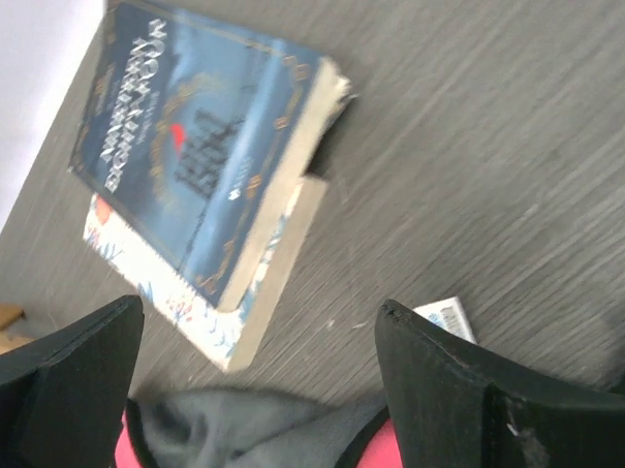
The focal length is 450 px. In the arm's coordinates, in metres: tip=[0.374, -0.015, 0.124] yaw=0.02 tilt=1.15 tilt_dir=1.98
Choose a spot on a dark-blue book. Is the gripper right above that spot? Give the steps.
Dark-blue book: pixel (217, 100)
Spot straight below the gripper: (390, 308)
Gap right in the image: about -0.075 m
Gap up in the image: about 0.118 m
Image right, in the arm's axes = (cos(yaw), sin(yaw)) = (cos(0.02), sin(0.02)) = (1.000, 0.020)
Image up, in the arm's axes = (-sin(yaw), cos(yaw)) = (-0.020, 1.000)
Move = gap right * image right + gap up * image up = -0.075 * (1.000, 0.020) + 0.118 * (-0.020, 1.000) = (-0.077, 0.116) m
Target = tip + move = (0.374, -0.015) + (-0.077, 0.116) = (0.297, 0.101) m
Length of the move = sqrt((-0.077)^2 + 0.116^2) = 0.139 m
Lined up (within 0.02 m)? 0.139 >= 0.02, so no
